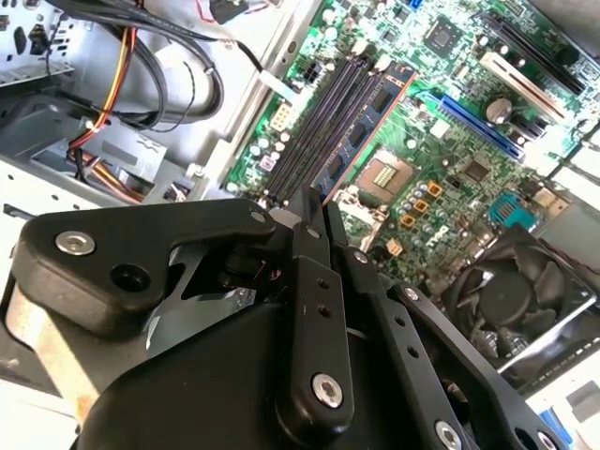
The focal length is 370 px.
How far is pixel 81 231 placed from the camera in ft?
0.235

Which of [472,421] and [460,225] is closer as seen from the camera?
[472,421]

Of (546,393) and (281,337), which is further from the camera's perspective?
(546,393)

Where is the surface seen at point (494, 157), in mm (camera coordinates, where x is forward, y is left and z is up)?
(321, -171, 58)

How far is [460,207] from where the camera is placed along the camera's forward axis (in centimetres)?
34.6

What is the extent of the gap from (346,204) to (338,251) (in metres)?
0.213

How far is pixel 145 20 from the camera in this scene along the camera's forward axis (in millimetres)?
244

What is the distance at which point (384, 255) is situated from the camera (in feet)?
1.214

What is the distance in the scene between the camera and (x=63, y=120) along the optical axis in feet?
0.883

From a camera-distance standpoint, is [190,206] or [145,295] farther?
[190,206]

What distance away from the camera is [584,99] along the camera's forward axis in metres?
0.297

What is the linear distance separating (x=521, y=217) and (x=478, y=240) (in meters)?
0.046

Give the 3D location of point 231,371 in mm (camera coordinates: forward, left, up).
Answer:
(66, 12, -26)

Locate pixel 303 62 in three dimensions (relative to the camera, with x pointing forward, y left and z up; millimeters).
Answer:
(283, -3, 124)

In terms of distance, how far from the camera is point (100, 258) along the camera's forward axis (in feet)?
0.225

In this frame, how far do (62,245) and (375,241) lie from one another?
12.53 inches

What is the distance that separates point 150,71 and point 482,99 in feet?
0.839

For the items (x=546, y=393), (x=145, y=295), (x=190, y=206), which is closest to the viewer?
(x=145, y=295)

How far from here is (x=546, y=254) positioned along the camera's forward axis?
0.260 m

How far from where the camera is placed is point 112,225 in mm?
77

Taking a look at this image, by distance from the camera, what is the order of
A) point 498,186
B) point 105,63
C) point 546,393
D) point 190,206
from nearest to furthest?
point 190,206 → point 546,393 → point 105,63 → point 498,186

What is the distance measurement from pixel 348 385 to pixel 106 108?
25.1cm
